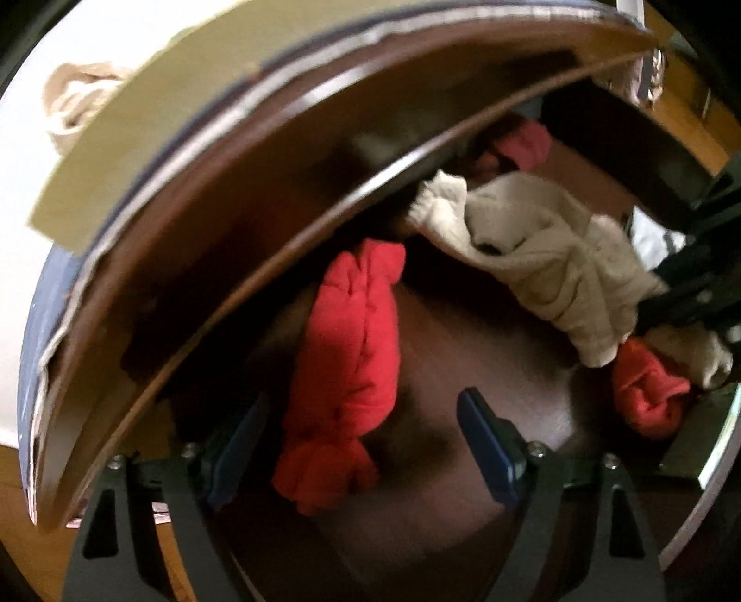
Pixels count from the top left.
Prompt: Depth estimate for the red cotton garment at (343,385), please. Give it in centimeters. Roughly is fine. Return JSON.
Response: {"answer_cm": 15}

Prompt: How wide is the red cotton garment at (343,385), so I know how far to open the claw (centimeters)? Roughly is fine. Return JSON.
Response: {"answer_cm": 6}

